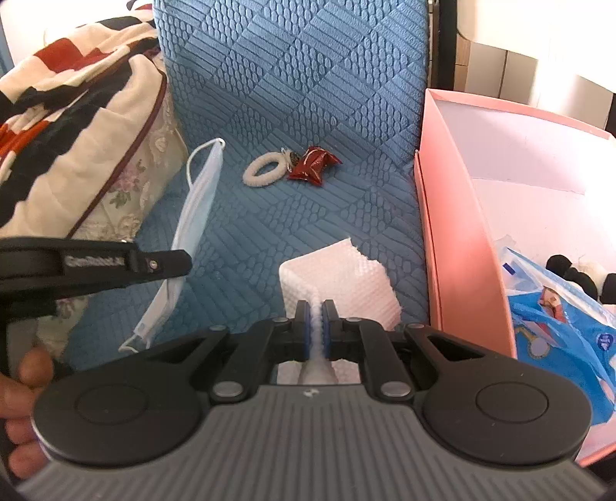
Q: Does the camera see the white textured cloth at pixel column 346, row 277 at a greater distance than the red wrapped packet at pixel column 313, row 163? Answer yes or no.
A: no
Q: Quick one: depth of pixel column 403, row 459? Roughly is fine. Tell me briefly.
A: Roughly 4 cm.
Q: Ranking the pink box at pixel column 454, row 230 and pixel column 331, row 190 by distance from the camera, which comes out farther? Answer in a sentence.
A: Pixel column 331, row 190 is further.
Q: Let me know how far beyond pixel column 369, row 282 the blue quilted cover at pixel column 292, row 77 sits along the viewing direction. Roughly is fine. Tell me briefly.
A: Estimated 16 cm.
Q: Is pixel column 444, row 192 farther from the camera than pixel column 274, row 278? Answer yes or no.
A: no
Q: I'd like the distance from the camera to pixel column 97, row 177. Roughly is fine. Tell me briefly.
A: Looks like 25 cm.
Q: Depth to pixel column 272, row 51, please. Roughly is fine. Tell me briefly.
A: Estimated at 29 cm.
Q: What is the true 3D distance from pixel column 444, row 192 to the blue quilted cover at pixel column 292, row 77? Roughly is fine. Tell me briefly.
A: Straight line: 23 cm.
